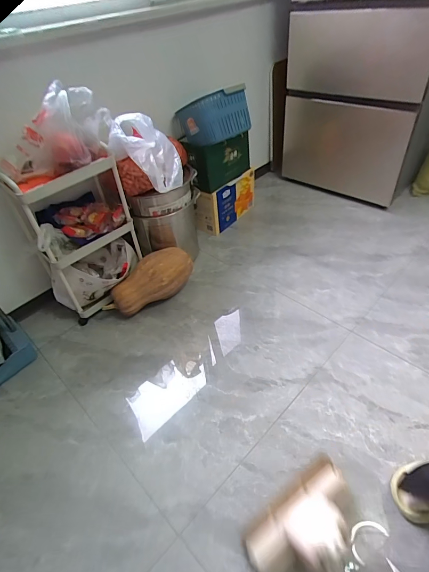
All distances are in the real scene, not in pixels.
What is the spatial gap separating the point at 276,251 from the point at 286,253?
0.044 metres

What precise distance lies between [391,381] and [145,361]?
77.6 centimetres

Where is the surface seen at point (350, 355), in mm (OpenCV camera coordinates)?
(432, 221, 1070)

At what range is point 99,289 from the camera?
3.827 ft

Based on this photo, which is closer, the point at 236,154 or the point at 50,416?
the point at 50,416

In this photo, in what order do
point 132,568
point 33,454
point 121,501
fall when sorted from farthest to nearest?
point 33,454
point 121,501
point 132,568

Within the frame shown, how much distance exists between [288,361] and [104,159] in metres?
0.846

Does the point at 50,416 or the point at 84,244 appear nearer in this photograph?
the point at 50,416

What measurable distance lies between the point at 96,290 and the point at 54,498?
0.615 metres

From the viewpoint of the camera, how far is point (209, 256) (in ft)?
4.878

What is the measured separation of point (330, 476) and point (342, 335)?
0.479 meters

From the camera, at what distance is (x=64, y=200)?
119.5 centimetres

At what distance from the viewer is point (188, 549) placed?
29.68 inches

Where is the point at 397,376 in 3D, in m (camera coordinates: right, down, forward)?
(0.557, 0.276, 1.032)

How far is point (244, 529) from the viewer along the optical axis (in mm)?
769

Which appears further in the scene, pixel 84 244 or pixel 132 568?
pixel 84 244

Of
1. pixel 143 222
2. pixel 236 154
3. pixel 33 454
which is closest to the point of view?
pixel 33 454

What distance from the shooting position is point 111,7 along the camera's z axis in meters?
1.016

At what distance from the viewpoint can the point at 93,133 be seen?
3.190 ft

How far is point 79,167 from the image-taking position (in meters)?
0.948

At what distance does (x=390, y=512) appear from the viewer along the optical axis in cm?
77.9

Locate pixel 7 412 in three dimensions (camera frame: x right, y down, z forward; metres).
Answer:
(-0.646, 0.395, 1.031)

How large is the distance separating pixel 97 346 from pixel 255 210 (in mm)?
1000
